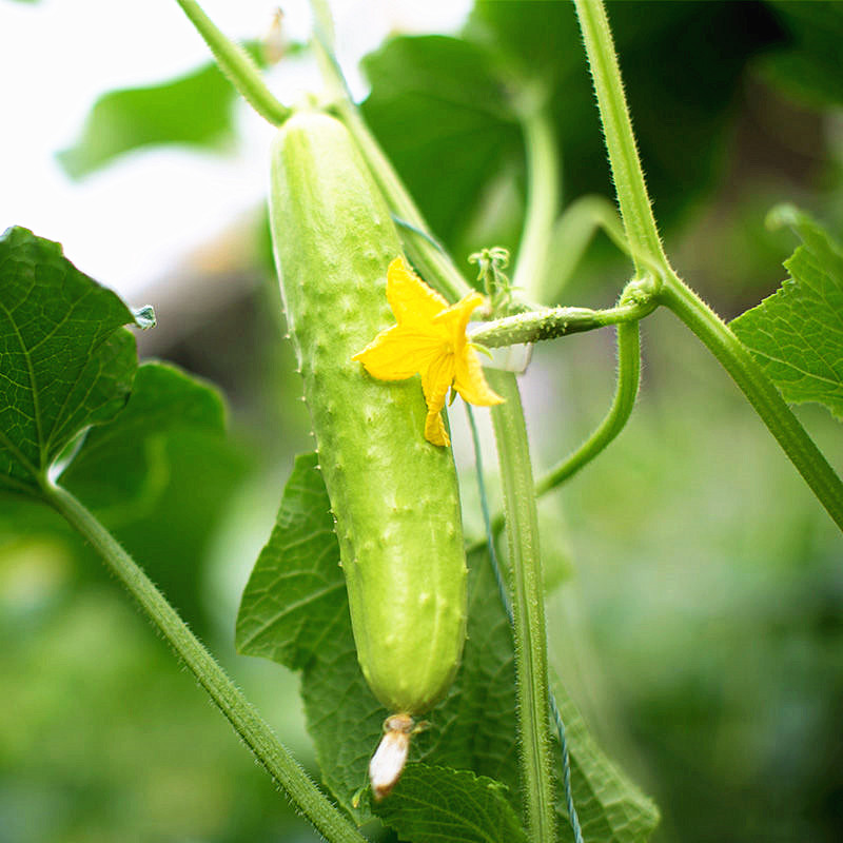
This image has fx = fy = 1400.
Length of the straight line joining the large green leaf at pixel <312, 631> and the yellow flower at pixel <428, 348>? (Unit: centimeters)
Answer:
The distance is about 9.2 cm.
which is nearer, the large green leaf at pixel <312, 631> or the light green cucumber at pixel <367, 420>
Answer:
The light green cucumber.
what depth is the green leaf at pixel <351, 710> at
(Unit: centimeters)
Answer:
The green leaf at pixel <351, 710> sits about 34.1 cm away.
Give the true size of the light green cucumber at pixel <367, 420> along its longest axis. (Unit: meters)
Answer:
Best guess, 0.129 m.
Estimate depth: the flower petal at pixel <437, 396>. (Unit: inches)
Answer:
Roughly 11.5 in.
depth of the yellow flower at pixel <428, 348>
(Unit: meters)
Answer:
About 0.290 m.
